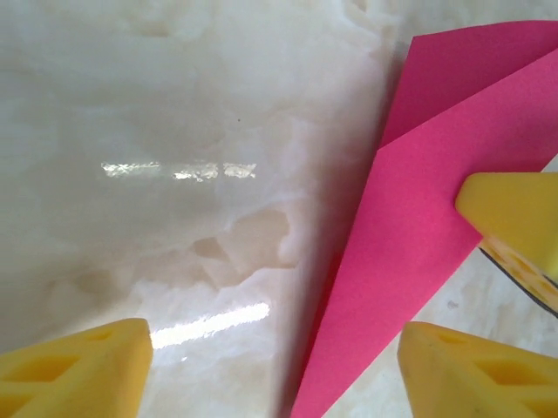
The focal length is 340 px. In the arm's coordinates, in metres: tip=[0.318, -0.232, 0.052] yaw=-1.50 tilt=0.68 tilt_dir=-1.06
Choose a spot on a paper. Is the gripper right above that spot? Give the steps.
Paper: pixel (475, 108)
Where the gripper would land: (213, 291)
Offset right in the image ~ 0.082 m
Offset up in the image ~ 0.065 m
Image right, in the arm's axes = (cos(yaw), sin(yaw)) = (cos(-1.50), sin(-1.50)) = (0.071, -0.997)
Image up, in the arm's axes = (-sin(yaw), cos(yaw)) = (0.997, 0.071)
Move = offset right * image right + offset up * image up = 0.082 * (0.071, -0.997) + 0.065 * (0.997, 0.071) = (0.071, -0.077) m
New position = tip + move = (0.318, -0.232) + (0.071, -0.077) = (0.389, -0.309) m
Length of the move = sqrt(0.071**2 + (-0.077)**2) = 0.105 m
Lined up (within 0.02 m)? 0.105 >= 0.02, so no
